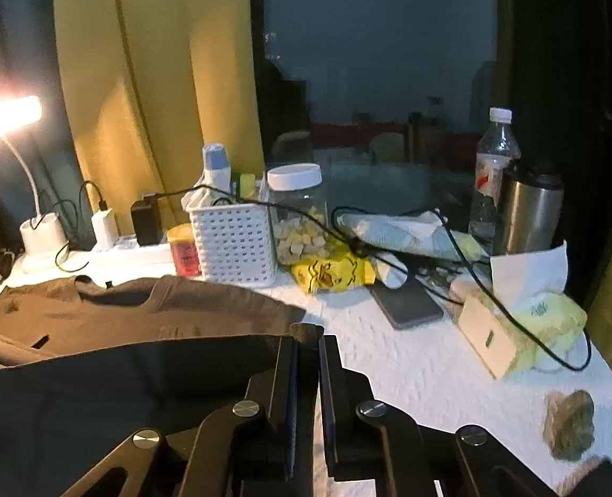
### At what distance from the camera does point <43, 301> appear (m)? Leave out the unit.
0.350

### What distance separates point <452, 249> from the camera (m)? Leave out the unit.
0.369

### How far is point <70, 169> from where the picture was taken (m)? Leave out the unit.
0.433

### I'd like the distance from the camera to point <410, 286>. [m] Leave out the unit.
0.373

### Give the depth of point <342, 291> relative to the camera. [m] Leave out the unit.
0.385

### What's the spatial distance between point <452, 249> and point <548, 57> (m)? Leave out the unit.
0.598

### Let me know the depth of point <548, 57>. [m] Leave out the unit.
0.497

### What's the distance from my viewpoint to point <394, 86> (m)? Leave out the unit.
0.581

